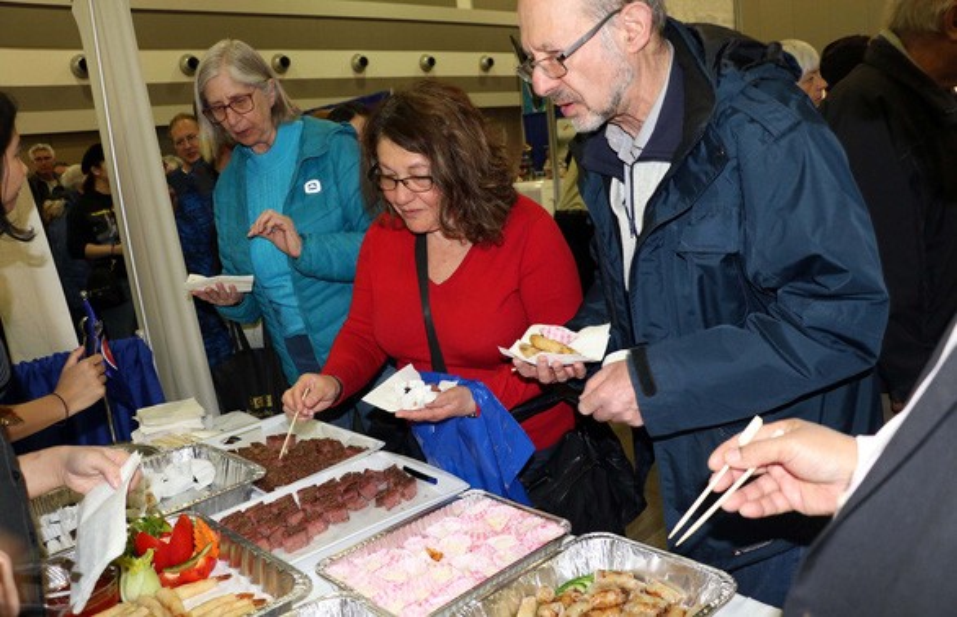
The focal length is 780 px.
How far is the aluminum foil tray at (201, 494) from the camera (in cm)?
231.2
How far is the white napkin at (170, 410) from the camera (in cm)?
285.4
